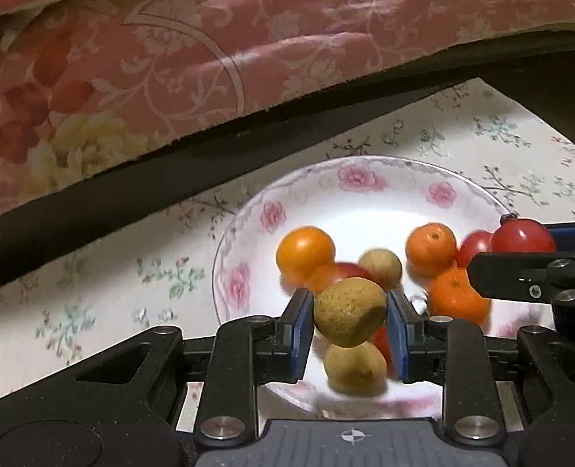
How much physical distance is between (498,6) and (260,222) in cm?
28.4

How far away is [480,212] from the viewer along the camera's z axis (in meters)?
0.25

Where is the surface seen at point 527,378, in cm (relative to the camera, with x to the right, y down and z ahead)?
(5.2, 3.3, 8.1)

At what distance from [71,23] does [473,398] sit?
0.927ft

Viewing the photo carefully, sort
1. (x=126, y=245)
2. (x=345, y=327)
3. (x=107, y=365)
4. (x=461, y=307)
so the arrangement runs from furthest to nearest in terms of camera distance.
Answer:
(x=126, y=245)
(x=461, y=307)
(x=345, y=327)
(x=107, y=365)

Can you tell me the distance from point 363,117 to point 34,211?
25.9 centimetres

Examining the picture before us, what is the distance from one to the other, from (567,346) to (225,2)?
26.4 centimetres

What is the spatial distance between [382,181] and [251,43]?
0.13 meters

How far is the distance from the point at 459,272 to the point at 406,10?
205mm

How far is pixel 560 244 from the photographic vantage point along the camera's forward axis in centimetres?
15.1

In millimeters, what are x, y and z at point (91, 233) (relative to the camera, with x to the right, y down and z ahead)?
(-145, 2, 296)

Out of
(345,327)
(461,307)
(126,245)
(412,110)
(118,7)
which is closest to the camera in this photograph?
(345,327)

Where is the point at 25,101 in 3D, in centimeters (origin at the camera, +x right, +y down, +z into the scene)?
(-17.1, -7.9, 23.0)

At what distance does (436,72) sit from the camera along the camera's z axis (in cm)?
33.3

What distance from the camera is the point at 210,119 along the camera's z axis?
10.99 inches

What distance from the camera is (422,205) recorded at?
0.28 m

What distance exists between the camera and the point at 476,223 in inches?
9.95

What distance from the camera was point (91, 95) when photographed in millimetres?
246

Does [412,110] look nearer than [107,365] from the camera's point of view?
No

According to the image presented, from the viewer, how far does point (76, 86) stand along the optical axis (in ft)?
0.79

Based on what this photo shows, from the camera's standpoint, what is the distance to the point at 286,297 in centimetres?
24.8

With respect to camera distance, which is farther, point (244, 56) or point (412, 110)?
point (412, 110)

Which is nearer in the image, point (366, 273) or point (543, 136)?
point (366, 273)
